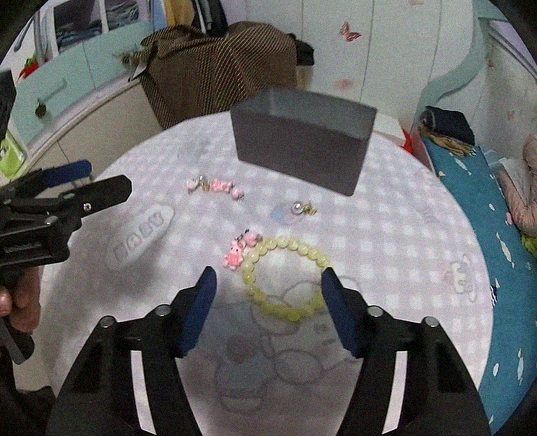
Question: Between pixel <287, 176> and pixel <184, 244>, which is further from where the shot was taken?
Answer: pixel <287, 176>

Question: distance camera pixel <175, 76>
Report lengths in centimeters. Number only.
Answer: 58.2

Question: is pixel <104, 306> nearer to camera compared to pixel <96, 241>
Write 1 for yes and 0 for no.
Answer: 1

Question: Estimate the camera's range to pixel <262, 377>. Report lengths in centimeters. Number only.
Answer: 10.6

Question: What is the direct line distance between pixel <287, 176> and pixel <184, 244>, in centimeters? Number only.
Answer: 12.8

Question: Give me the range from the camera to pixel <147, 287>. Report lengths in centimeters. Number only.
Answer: 14.8

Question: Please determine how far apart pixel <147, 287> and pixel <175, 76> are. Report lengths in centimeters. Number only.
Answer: 76.8

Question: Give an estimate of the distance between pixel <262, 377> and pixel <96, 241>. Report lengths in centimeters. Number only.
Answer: 22.3

